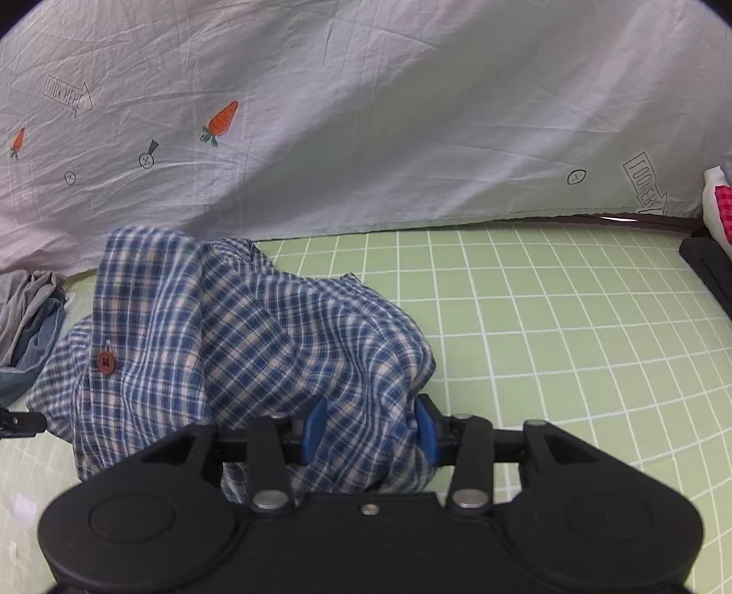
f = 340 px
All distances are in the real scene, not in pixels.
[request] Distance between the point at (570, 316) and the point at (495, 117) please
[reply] 226 millimetres
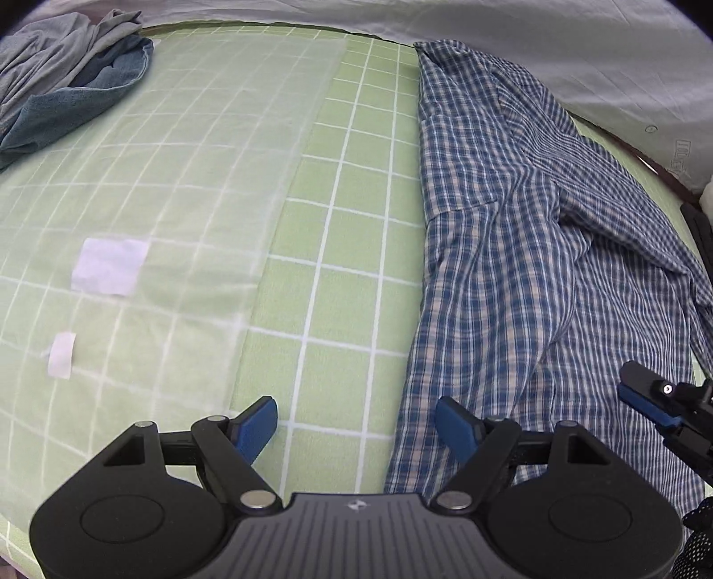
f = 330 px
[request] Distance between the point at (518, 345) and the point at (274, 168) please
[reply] 196 millimetres
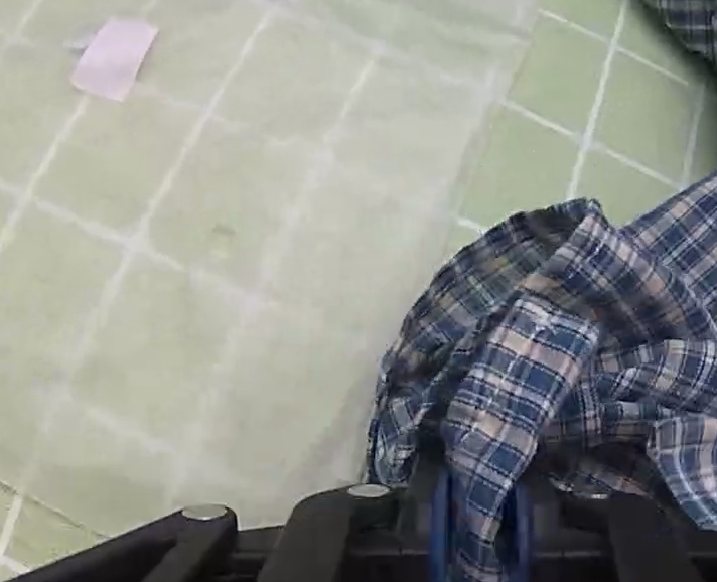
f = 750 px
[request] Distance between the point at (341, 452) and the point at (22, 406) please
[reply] 87 millimetres
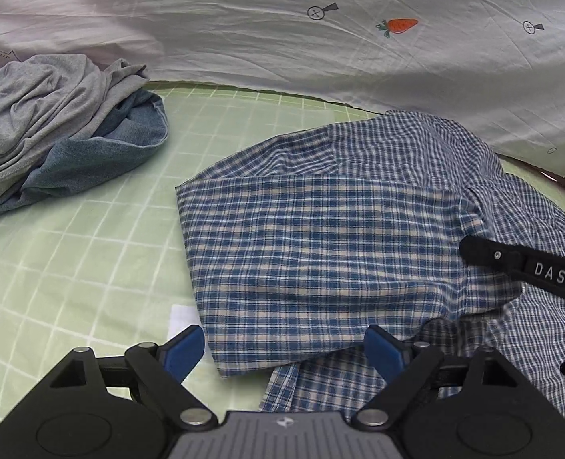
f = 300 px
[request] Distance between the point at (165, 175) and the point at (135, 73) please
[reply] 225 millimetres
